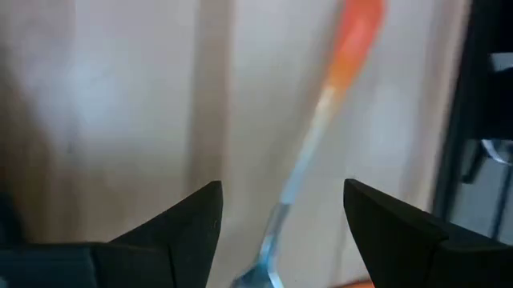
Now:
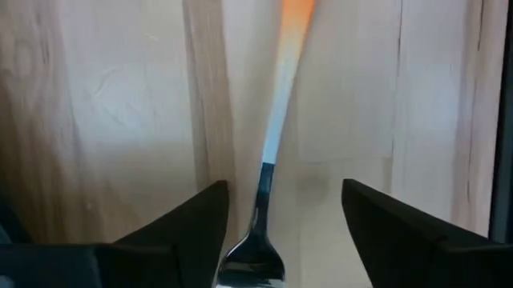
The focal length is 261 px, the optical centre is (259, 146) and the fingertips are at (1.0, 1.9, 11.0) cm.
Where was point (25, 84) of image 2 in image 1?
[26, 64]
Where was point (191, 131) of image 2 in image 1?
[187, 138]
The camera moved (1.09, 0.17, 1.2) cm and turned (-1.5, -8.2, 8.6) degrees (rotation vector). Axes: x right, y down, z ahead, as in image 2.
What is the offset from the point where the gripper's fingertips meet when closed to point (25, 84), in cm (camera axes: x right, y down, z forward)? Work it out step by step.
In image 1: (26, 64)
Lens distortion: small
Without the rotation = (26, 64) rotated by (1.5, 8.2, -8.6) degrees = (76, 95)
Shift in x = 76 − 25 = 51 px
Pixels from centre = 76 − 259 = -183 px
Depth = (focal length × move right − pixels from centre × move ahead) / shift = (261 × 1.09 − (-183) × 1.2) / 51 = (284.49 − (-219.6)) / 51 = 504.09 / 51 = 9.9 cm
Right of the camera ≈ -9.0 cm
Down from the camera ≈ -2.4 cm
From the fingertips = (right, down, depth) − fingertips = (-9.0, -2.4, 9.9) − (1.0, 1.9, 11.0) = (-10.0, -4.3, -1.1) cm
Between the fingers? no
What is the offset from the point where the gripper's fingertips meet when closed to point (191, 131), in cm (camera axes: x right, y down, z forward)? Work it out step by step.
In image 1: (187, 138)
Lens distortion: small
Without the rotation = (187, 138) rotated by (1.5, 8.2, -8.6) degrees = (225, 139)
Shift in x = 225 − 191 = 34 px
Pixels from centre = 225 − 259 = -34 px
Depth = (focal length × move right − pixels from centre × move ahead) / shift = (261 × 1.09 − (-34) × 1.2) / 34 = (284.49 − (-40.8)) / 34 = 325.29 / 34 = 9.6 cm
Right of the camera = (x − centre x) × depth / focal length = (191 − 259) × 9.6 / 261 = -2.5 cm
Down from the camera = (y − centre y) × depth / focal length = (131 − 146) × 9.6 / 261 = -0.6 cm
From the fingertips = (right, down, depth) − fingertips = (-2.5, -0.6, 9.6) − (1.0, 1.9, 11.0) = (-3.5, -2.5, -1.4) cm
Between the fingers? no
